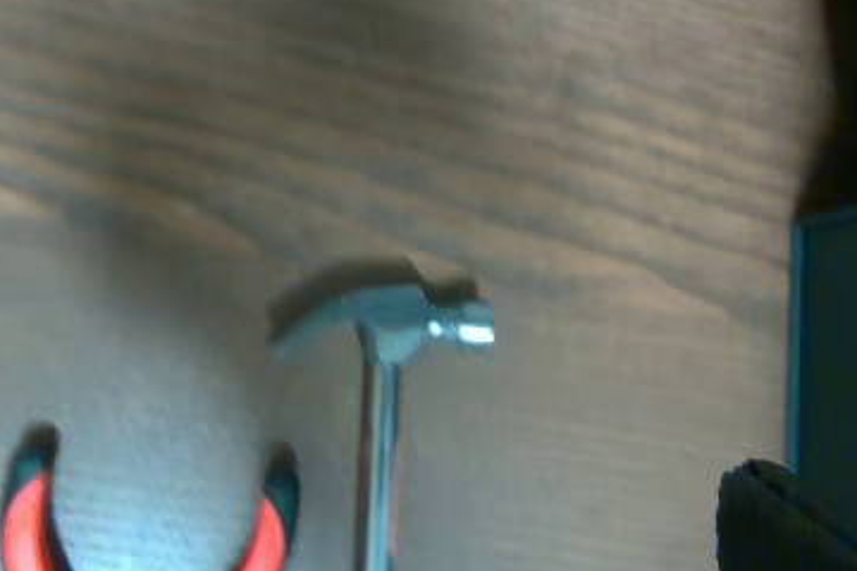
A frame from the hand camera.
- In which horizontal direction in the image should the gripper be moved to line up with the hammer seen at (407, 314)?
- right
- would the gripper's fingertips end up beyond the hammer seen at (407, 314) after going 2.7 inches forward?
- no
